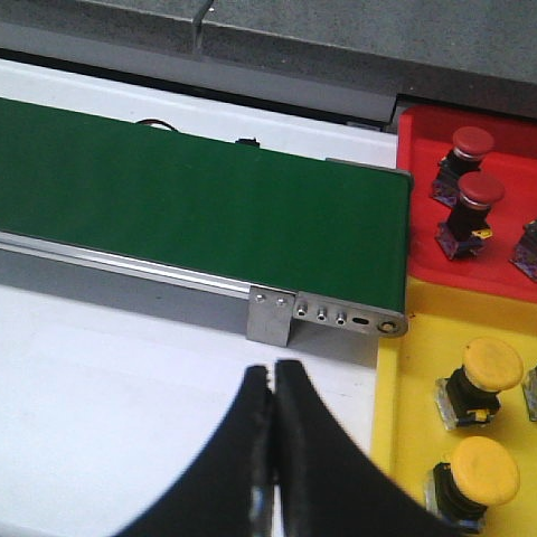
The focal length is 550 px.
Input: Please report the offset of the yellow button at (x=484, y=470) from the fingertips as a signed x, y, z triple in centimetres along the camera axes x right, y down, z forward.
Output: (11.7, 8.7, 19.2)
